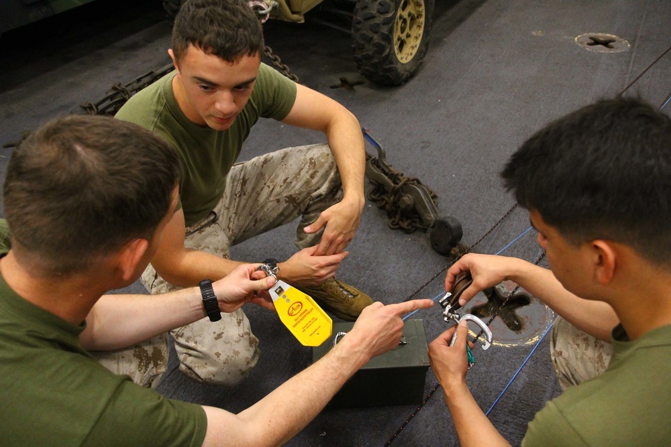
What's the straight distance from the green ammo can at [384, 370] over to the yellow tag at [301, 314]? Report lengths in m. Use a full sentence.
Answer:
The distance separating the green ammo can at [384, 370] and the yellow tag at [301, 314] is roughly 0.256 m.
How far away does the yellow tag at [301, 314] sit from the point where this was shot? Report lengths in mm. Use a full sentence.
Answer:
The range from the camera to the yellow tag at [301, 314] is 1775 mm.
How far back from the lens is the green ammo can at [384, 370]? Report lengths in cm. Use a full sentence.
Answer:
Looking through the camera, the green ammo can at [384, 370] is about 184.2 cm away.
